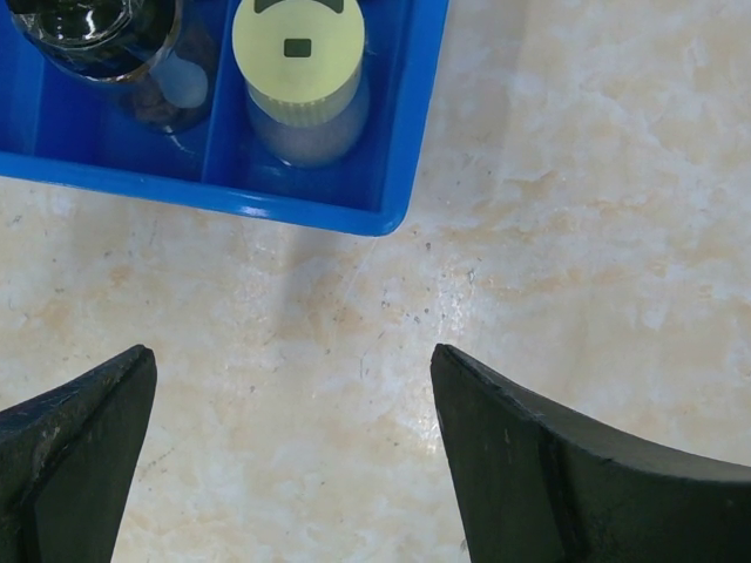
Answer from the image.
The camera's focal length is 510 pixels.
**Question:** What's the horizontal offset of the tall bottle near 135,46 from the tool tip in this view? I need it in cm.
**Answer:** Probably 6.0 centimetres to the left.

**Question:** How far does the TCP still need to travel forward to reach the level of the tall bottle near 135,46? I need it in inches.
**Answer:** Estimated 4.3 inches.

